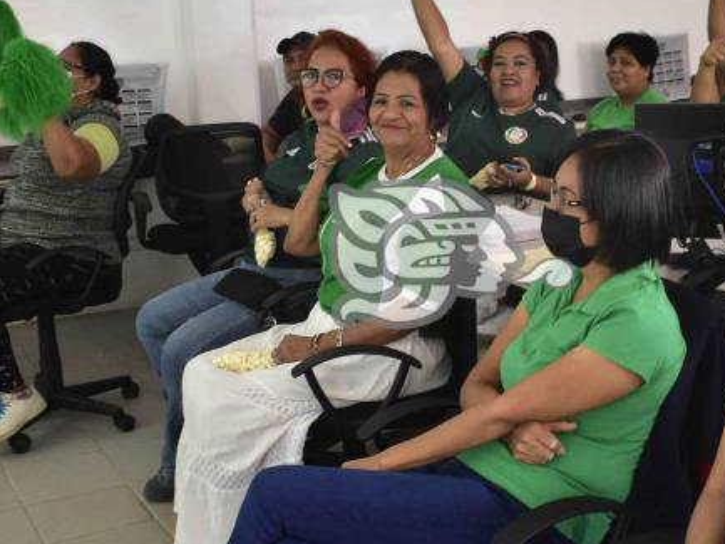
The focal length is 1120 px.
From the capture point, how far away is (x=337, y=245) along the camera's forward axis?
2757mm

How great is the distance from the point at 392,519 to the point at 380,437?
602mm

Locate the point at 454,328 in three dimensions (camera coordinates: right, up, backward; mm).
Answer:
(215, -132, -2599)

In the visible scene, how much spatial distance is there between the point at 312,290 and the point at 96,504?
0.96 metres

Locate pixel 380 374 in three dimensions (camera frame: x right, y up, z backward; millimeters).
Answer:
(42, -229, -2520)

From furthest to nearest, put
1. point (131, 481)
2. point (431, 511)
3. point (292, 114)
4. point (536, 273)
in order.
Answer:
point (292, 114) > point (131, 481) > point (536, 273) > point (431, 511)

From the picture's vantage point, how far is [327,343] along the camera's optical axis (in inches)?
103

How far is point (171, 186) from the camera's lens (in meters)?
4.53

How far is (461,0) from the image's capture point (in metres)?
5.86

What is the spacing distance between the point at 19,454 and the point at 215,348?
1073 millimetres

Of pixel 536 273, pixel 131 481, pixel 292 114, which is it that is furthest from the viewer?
pixel 292 114

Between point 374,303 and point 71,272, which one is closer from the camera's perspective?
point 374,303

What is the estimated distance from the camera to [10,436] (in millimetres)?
3757

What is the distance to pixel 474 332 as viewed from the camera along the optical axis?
2590 mm

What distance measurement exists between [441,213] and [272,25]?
10.1 feet

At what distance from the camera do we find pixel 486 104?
401 cm

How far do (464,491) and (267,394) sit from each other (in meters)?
0.78

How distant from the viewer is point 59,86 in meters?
3.57

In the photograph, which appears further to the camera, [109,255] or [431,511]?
[109,255]

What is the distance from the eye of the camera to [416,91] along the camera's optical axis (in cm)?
271

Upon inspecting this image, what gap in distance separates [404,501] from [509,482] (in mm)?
182

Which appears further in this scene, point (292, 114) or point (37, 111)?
point (292, 114)

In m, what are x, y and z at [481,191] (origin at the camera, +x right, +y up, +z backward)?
(0.37, 0.25, -3.42)
